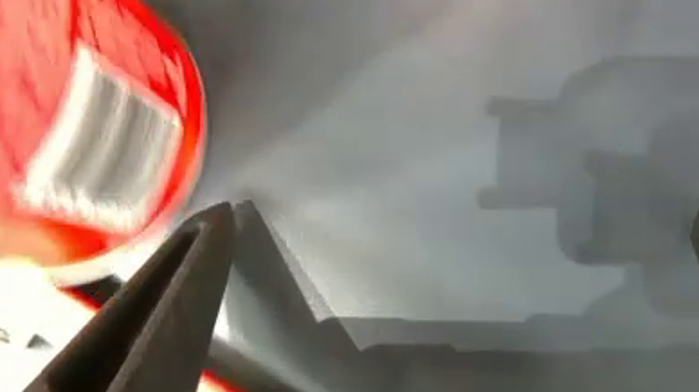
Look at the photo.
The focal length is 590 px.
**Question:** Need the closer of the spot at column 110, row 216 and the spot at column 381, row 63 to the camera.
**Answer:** spot at column 110, row 216

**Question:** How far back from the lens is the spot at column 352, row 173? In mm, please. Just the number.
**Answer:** 138

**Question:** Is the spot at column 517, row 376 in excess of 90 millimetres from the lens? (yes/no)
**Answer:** Yes

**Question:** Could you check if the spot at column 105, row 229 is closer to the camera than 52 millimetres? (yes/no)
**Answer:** No

